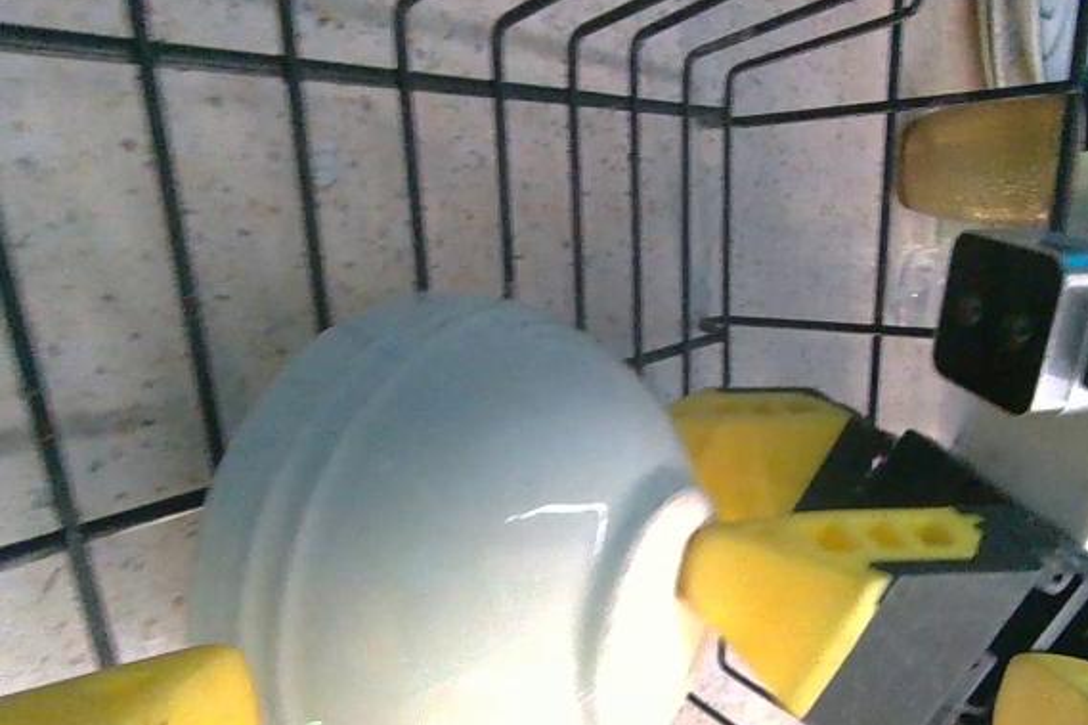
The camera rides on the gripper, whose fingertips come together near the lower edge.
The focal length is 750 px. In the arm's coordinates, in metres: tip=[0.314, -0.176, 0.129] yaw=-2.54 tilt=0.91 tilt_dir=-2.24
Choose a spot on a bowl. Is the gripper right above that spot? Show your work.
Bowl: pixel (456, 505)
Where the gripper would land: (421, 592)
Offset right in the image ≈ 0.008 m
Offset up in the image ≈ 0.013 m
Image right, in the arm's axes = (cos(yaw), sin(yaw)) = (cos(-2.54), sin(-2.54)) = (-0.824, -0.566)
Image up, in the arm's axes = (-sin(yaw), cos(yaw)) = (0.566, -0.824)
Move = offset right × image right + offset up × image up = 0.008 × (-0.824, -0.566) + 0.013 × (0.566, -0.824) = (0.001, -0.015) m
Goal = tip + move = (0.314, -0.176) + (0.001, -0.015) = (0.315, -0.191) m
Length of the move = √(0.001² + (-0.015)²) = 0.015 m
Lined up (within 0.02 m)? 0.015 < 0.02, so yes
